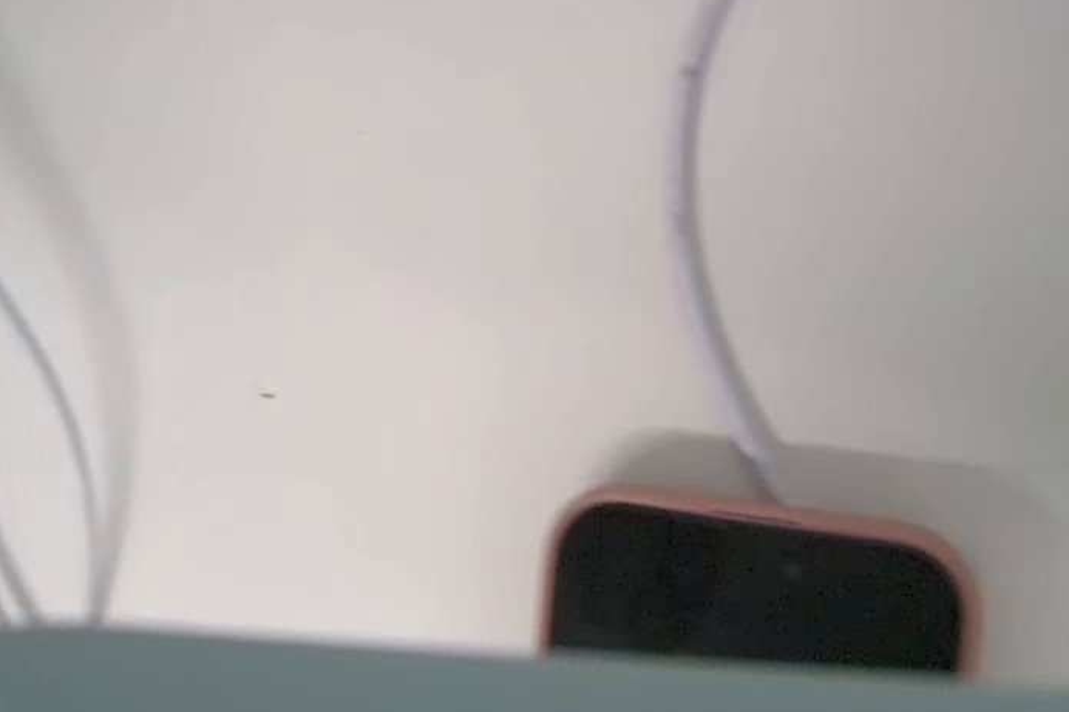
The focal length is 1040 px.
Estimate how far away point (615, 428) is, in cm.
19.8
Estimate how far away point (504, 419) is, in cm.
20.5
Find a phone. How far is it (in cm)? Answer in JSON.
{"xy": [677, 573], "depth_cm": 18.1}
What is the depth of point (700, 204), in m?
0.191
